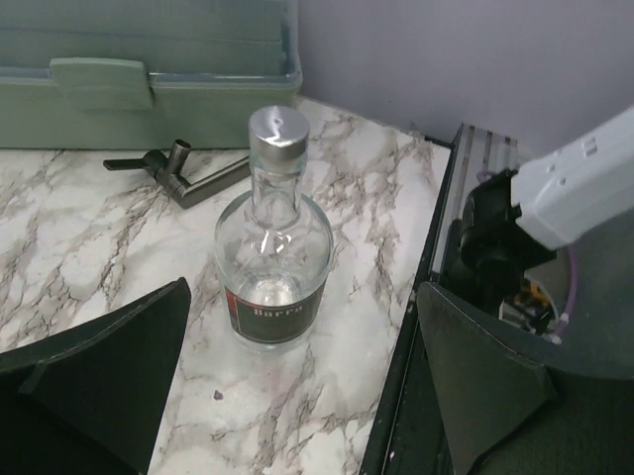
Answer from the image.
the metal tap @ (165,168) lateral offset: left 18 centimetres
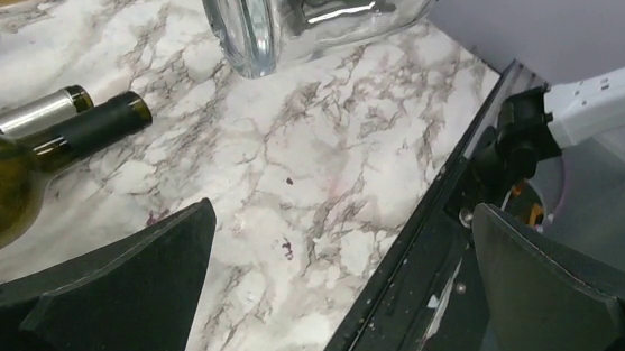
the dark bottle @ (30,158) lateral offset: left 19 centimetres
